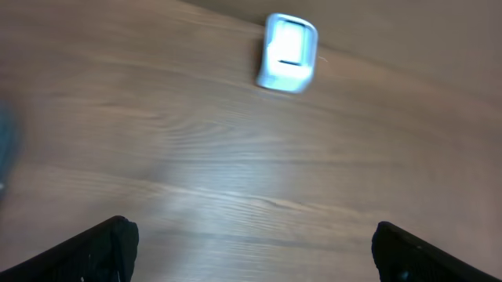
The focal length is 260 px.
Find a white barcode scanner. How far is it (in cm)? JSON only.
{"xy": [290, 44], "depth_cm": 48.4}
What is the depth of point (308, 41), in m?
0.494
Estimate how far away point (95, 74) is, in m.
0.440
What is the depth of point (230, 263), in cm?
42.5
